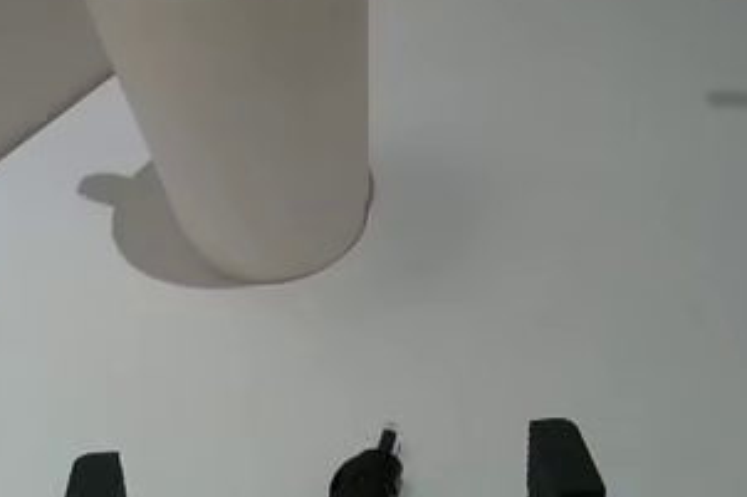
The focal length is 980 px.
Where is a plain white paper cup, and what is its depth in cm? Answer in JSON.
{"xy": [238, 55], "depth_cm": 25.2}
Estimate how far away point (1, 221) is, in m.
0.361
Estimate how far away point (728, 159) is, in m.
0.331
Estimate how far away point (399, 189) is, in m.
0.343
